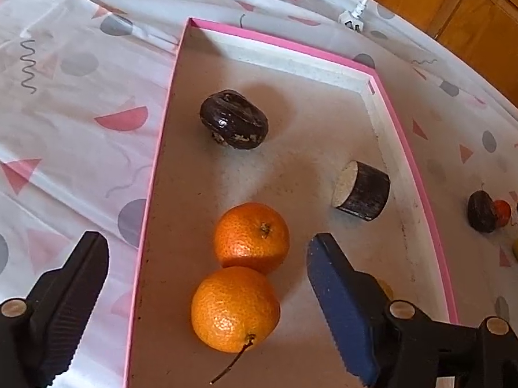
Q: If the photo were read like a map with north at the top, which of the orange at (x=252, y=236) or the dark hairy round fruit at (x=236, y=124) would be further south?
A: the orange
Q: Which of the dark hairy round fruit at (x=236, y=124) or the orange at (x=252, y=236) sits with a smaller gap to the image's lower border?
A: the orange
